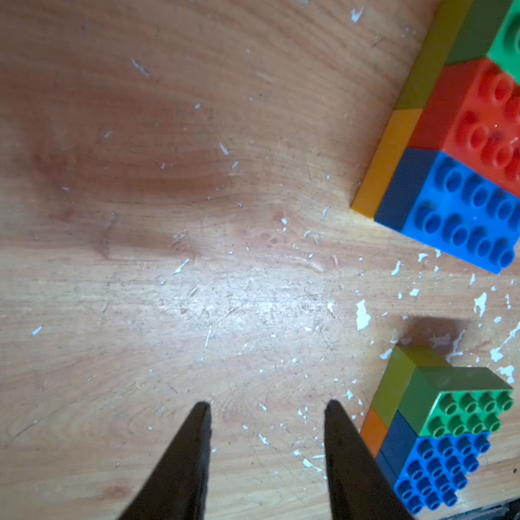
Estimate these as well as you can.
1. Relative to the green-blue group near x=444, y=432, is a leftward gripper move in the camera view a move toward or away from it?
Away from
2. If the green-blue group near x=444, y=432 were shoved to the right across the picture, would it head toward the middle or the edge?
The edge
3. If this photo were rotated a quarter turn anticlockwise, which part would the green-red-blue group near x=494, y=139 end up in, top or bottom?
Top
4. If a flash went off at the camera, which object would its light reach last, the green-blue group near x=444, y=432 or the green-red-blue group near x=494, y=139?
The green-blue group
